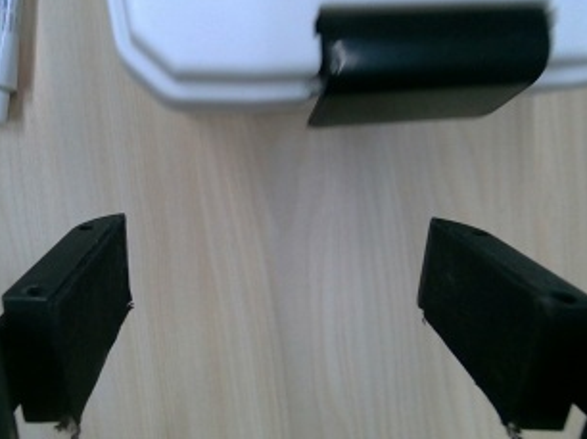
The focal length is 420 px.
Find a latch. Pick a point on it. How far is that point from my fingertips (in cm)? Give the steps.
Where the fingertips would meet: pixel (266, 233), depth ≈ 11.2 cm
Latch: pixel (432, 60), depth ≈ 11.6 cm
Ahead = object depth - fingertip depth = 11.6 - 11.2 = 0.4 cm
Right of the fingertips ≈ 4.7 cm
Down from the fingertips ≈ -4.8 cm
Total distance = √(ahead² + right² + down²) = √(0.4² + 4.7² + (-4.8)²) = 6.7 cm
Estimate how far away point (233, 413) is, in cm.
27.6
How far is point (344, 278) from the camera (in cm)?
27.6
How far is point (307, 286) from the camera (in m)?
0.274
